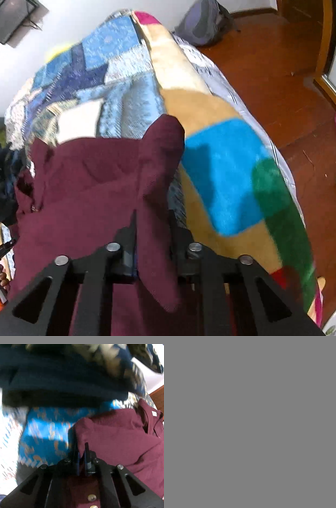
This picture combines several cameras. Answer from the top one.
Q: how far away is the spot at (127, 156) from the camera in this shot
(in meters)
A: 0.160 m.
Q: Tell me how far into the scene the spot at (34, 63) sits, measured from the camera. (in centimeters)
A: 76.8 cm.
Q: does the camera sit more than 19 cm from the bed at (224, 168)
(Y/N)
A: N.
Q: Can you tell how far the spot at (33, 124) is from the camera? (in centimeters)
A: 30.7 cm.
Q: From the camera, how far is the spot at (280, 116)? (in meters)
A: 0.644 m.
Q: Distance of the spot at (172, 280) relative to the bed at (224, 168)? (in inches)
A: 4.1 in.
